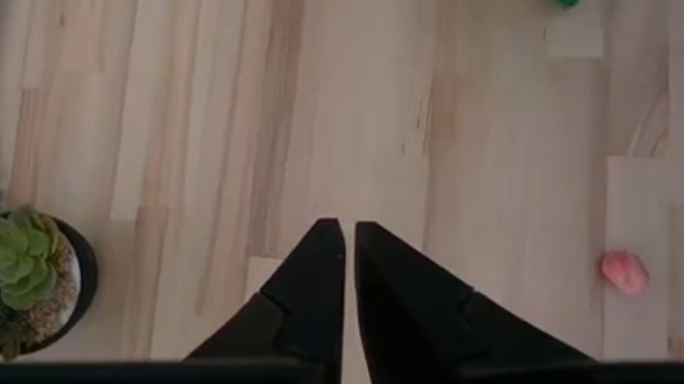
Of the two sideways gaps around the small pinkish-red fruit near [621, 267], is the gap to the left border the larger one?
yes
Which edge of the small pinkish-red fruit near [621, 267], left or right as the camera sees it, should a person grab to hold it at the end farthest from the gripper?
right
